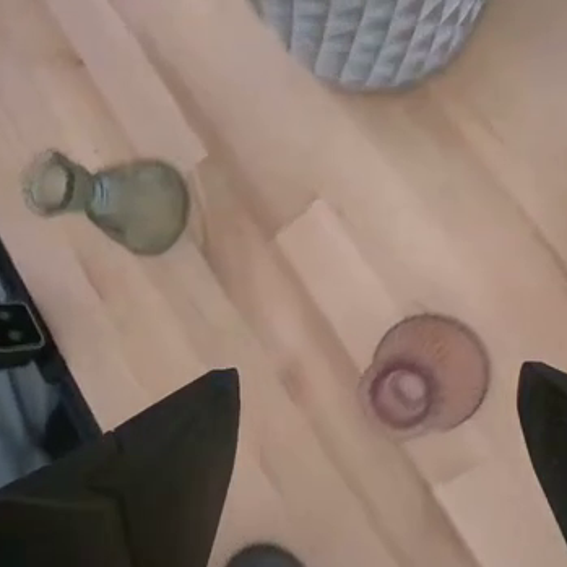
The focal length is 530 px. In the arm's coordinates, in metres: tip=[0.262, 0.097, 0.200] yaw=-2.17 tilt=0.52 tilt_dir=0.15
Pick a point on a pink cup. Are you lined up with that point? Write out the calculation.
Pink cup: at (423, 374)
Spot straight below the gripper: (485, 335)
Gap right in the image ≈ -0.019 m
Gap up in the image ≈ -0.014 m
Image right, in the arm's axes = (cos(yaw), sin(yaw)) = (cos(-2.17), sin(-2.17)) = (-0.564, -0.826)
Image up, in the arm's axes = (-sin(yaw), cos(yaw)) = (0.826, -0.564)
Move = gap right * image right + gap up * image up = -0.019 * (-0.564, -0.826) + (-0.014) * (0.826, -0.564) = (-0.001, 0.024) m
New position = tip + move = (0.262, 0.097) + (-0.001, 0.024) = (0.261, 0.121) m
Distance to move = sqrt((-0.001)^2 + 0.024^2) = 0.024 m
Lined up (within 0.02 m)? 0.024 >= 0.02, so no
